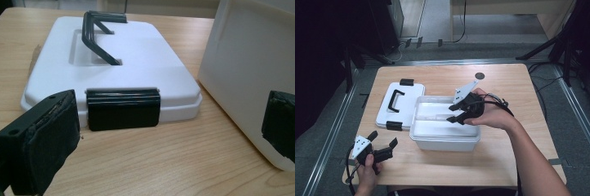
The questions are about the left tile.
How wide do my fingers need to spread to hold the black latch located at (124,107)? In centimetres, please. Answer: 3.7 cm
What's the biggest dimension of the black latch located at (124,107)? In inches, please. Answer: 2.5 in
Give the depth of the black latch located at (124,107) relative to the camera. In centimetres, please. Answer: 16.9 cm
